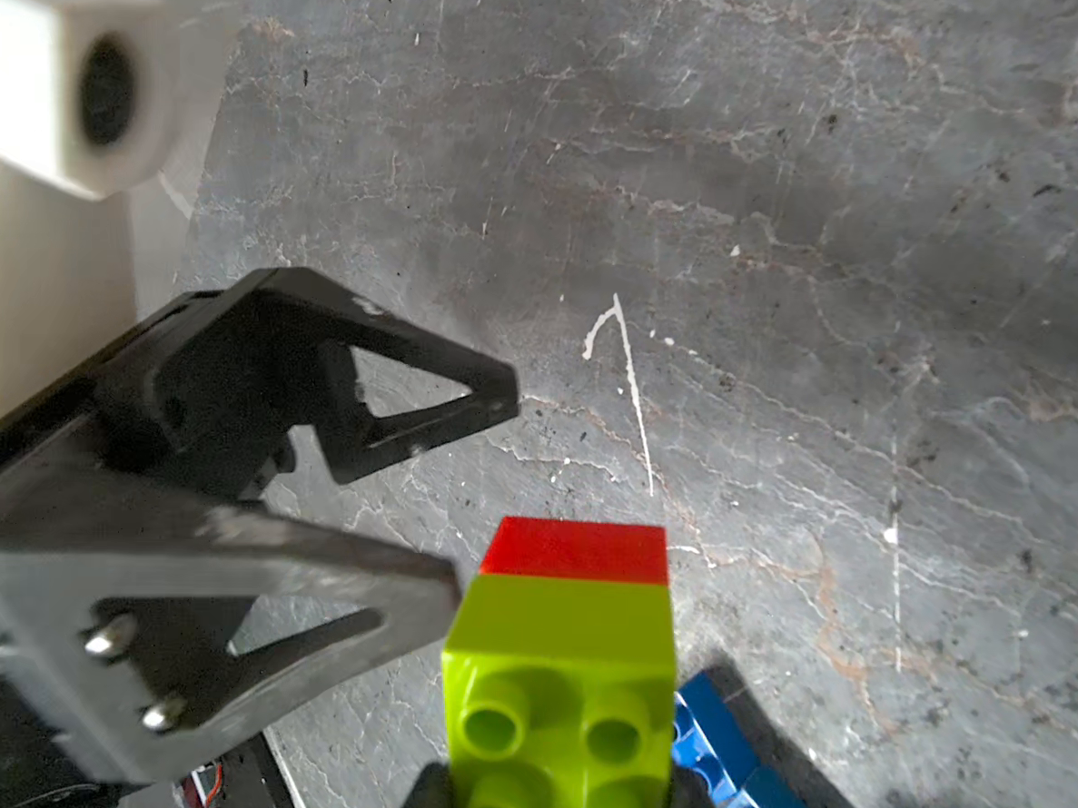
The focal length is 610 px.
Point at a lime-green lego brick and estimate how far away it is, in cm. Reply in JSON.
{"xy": [556, 650], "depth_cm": 8.3}
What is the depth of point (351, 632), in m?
0.127
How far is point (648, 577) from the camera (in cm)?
9.8
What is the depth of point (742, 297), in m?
0.196
